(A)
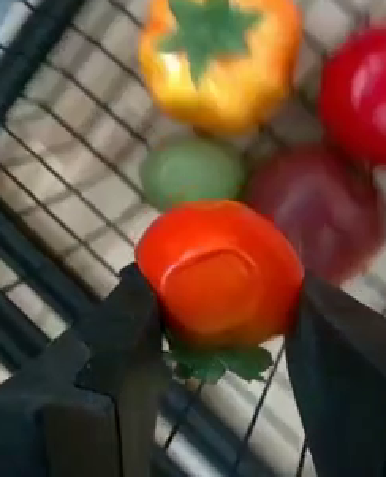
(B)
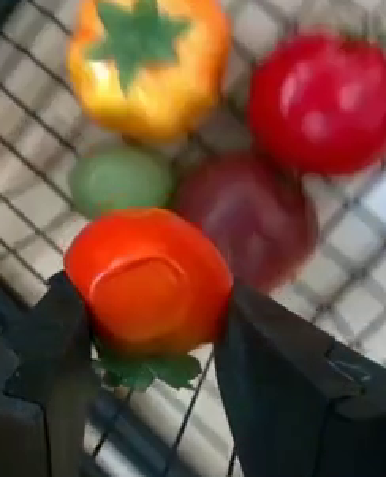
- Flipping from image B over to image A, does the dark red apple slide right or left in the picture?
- Right.
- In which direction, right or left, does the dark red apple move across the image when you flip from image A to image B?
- Left.
